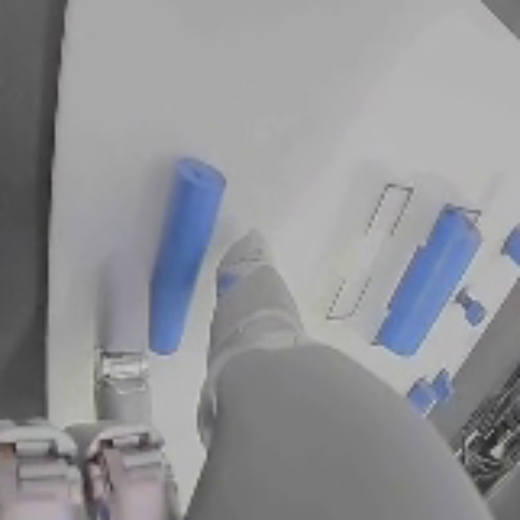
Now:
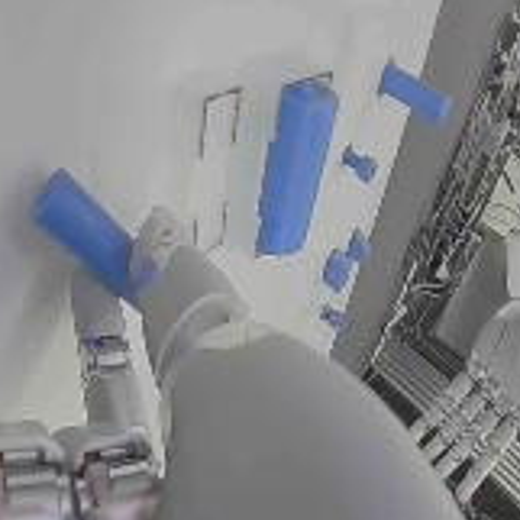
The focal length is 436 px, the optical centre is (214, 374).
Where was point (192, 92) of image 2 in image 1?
[377, 174]
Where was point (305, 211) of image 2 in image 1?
[425, 324]
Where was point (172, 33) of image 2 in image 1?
[376, 119]
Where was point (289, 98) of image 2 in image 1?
[444, 217]
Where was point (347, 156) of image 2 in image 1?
[461, 295]
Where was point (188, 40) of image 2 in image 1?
[385, 131]
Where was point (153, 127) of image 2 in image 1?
[338, 188]
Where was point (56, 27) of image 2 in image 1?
[305, 65]
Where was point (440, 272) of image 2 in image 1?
[495, 451]
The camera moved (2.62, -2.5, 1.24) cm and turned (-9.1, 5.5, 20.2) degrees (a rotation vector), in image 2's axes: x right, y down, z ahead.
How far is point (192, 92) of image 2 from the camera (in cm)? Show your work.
Match in image 1: (377, 174)
Lens distortion: too large to triangulate
Estimated depth ~ 13.8 cm
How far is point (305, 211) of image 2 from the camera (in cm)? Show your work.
Match in image 1: (425, 324)
Lens distortion: too large to triangulate
Estimated depth ~ 18.7 cm
